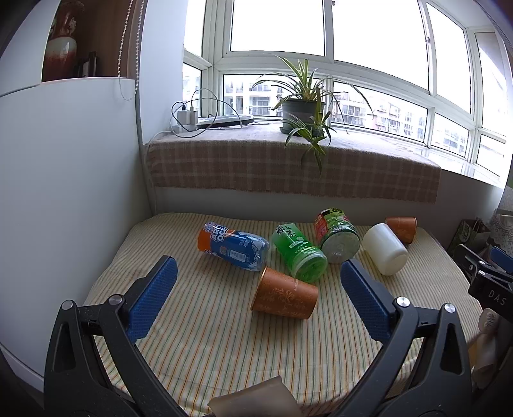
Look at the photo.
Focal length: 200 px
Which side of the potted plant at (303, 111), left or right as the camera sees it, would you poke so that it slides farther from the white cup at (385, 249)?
right
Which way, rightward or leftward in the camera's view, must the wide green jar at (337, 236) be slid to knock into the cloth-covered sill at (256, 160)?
leftward
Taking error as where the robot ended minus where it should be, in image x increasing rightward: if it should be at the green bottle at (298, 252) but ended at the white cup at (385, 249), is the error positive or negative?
positive
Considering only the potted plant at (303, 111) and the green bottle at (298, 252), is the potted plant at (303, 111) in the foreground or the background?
the background
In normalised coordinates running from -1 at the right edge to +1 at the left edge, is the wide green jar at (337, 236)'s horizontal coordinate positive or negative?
negative
